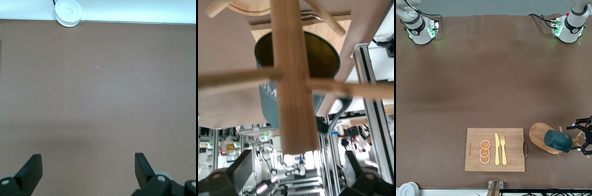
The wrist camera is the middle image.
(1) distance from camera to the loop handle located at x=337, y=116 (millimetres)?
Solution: 182
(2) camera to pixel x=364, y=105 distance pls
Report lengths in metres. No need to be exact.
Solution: 0.47
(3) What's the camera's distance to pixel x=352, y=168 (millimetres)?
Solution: 117
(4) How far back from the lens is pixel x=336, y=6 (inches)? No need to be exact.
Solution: 14
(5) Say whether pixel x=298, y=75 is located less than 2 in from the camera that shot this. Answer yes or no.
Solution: no
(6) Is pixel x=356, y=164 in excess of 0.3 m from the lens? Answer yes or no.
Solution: no
